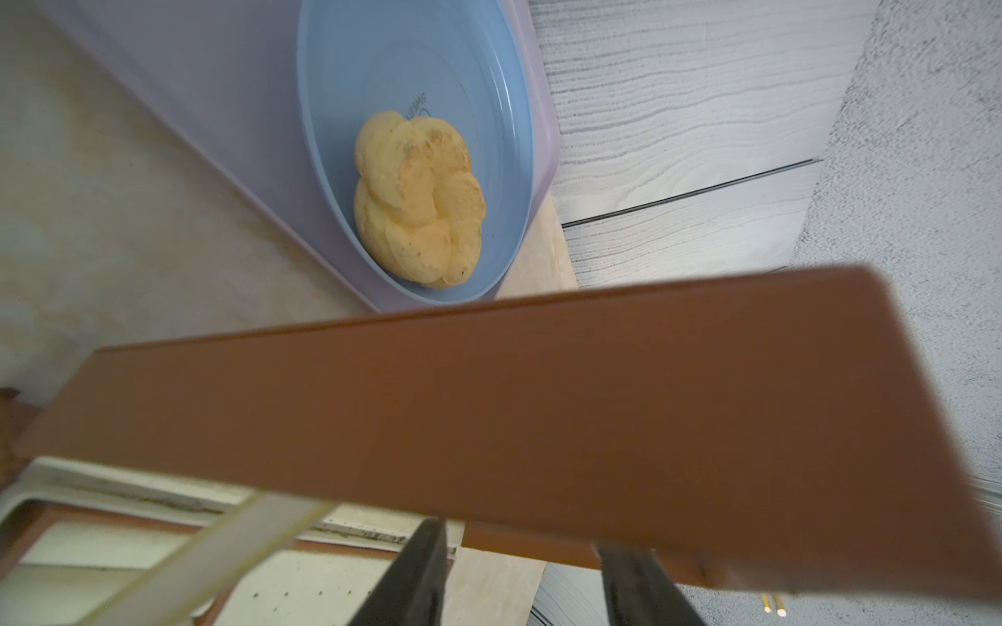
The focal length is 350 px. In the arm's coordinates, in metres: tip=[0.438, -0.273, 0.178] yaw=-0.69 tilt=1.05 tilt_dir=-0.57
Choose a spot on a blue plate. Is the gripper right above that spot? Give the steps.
Blue plate: pixel (419, 57)
Where the gripper would land: (226, 381)
Gap right in the image ~ 0.135 m
Gap up in the image ~ 0.152 m
Image right, in the arm's axes = (cos(yaw), sin(yaw)) = (cos(-0.69), sin(-0.69)) = (0.771, -0.637)
Image up, in the arm's axes = (-sin(yaw), cos(yaw)) = (0.637, 0.771)
Move = gap right * image right + gap up * image up = 0.135 * (0.771, -0.637) + 0.152 * (0.637, 0.771) = (0.201, 0.031) m
Target = tip + move = (0.438, -0.273) + (0.201, 0.031) = (0.639, -0.242) m
Distance to move = sqrt(0.201**2 + 0.031**2) = 0.203 m
Lined up (within 0.02 m)? 0.203 >= 0.02, so no
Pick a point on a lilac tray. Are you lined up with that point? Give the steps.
Lilac tray: pixel (203, 59)
Where the gripper would land: (226, 381)
Gap right in the image ~ 0.023 m, after correcting for the viewing angle (in raw pixels, the point is left of the landing spot)
Gap up in the image ~ 0.126 m
Image right, in the arm's axes = (cos(yaw), sin(yaw)) = (cos(-0.69), sin(-0.69)) = (0.771, -0.637)
Image up, in the arm's axes = (-sin(yaw), cos(yaw)) = (0.637, 0.771)
Move = gap right * image right + gap up * image up = 0.023 * (0.771, -0.637) + 0.126 * (0.637, 0.771) = (0.098, 0.082) m
Target = tip + move = (0.438, -0.273) + (0.098, 0.082) = (0.536, -0.191) m
Distance to move = sqrt(0.098**2 + 0.082**2) = 0.128 m
Lined up (within 0.02 m)? 0.128 >= 0.02, so no
